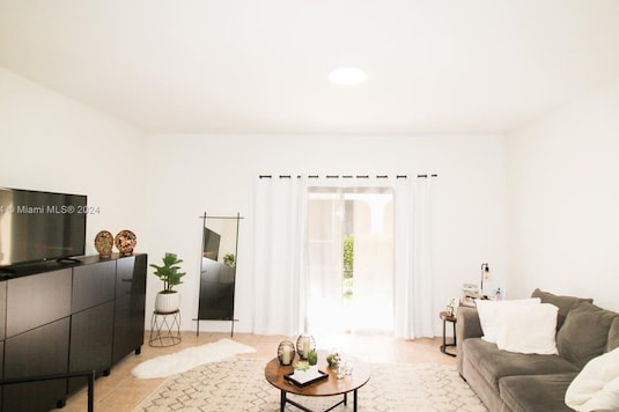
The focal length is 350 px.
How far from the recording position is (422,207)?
184 inches

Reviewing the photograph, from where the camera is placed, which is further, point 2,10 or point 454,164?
point 454,164

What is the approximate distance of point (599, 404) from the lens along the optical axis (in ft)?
5.84

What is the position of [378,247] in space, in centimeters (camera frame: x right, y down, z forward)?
(97, 57, 479)

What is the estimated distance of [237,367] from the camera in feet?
12.0

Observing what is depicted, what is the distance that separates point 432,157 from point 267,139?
230cm

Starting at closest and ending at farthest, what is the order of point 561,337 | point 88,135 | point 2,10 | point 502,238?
point 2,10 < point 561,337 < point 88,135 < point 502,238

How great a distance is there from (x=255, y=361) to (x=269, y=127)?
280 cm

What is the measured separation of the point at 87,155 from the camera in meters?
3.82

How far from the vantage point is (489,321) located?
10.4ft

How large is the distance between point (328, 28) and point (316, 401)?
111 inches

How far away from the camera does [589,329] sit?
2.54 metres

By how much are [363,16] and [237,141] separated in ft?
10.6

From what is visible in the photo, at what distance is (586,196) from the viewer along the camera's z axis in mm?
3121

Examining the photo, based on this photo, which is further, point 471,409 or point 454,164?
point 454,164

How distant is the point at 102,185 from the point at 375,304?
3.71 metres

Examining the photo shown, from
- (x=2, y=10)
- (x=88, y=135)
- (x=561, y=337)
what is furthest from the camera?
(x=88, y=135)

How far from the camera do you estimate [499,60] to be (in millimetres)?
2513

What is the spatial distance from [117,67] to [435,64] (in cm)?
247

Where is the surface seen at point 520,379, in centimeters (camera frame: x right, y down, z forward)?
(149, 122, 238)

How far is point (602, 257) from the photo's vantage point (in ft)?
9.61

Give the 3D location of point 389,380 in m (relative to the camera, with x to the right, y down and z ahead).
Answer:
(0.78, 1.69, 3.33)

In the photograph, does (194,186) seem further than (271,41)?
Yes
